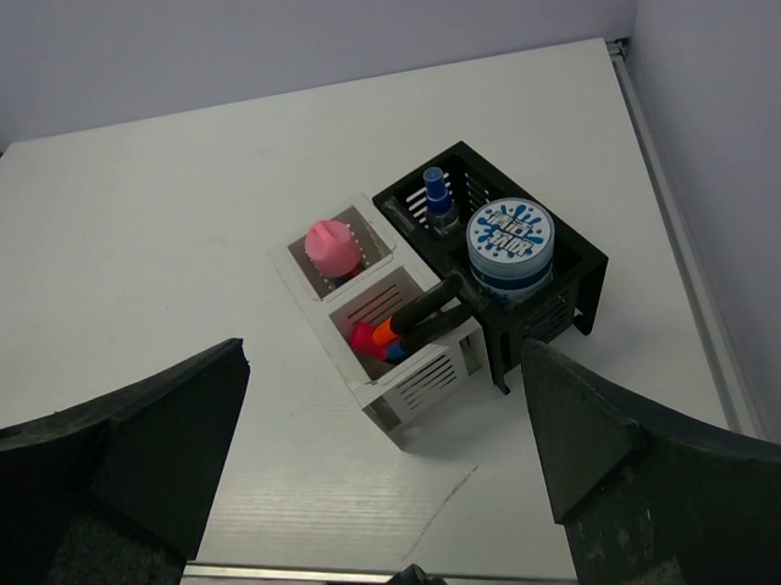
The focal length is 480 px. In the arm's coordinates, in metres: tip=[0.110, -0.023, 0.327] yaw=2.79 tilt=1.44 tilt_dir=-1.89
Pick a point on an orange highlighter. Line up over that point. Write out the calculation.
Orange highlighter: at (397, 326)
Spot straight below the gripper: (483, 504)
Error right in the image ≈ -0.045 m
Error up in the image ≈ 0.112 m
Image right, in the arm's axes = (cos(yaw), sin(yaw)) = (cos(2.79), sin(2.79)) = (-0.939, 0.344)
Image up, in the arm's axes = (-sin(yaw), cos(yaw)) = (-0.344, -0.939)
Move = error right * image right + error up * image up = -0.045 * (-0.939, 0.344) + 0.112 * (-0.344, -0.939) = (0.004, -0.121) m
Target = tip + move = (0.110, -0.023) + (0.004, -0.121) = (0.114, -0.144) m
Length of the move = sqrt(0.004^2 + (-0.121)^2) = 0.121 m
Lined up already (within 0.02 m)? 0.121 >= 0.02, so no
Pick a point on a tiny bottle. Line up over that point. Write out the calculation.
Tiny bottle: at (441, 206)
Spot straight below the gripper: (483, 504)
Error right in the image ≈ -0.007 m
Error up in the image ≈ 0.232 m
Image right, in the arm's axes = (cos(yaw), sin(yaw)) = (cos(2.79), sin(2.79)) = (-0.939, 0.344)
Image up, in the arm's axes = (-sin(yaw), cos(yaw)) = (-0.344, -0.939)
Move = error right * image right + error up * image up = -0.007 * (-0.939, 0.344) + 0.232 * (-0.344, -0.939) = (-0.073, -0.220) m
Target = tip + move = (0.110, -0.023) + (-0.073, -0.220) = (0.037, -0.243) m
Length of the move = sqrt((-0.073)^2 + (-0.220)^2) = 0.232 m
Lined up already (within 0.02 m)? 0.232 >= 0.02, so no
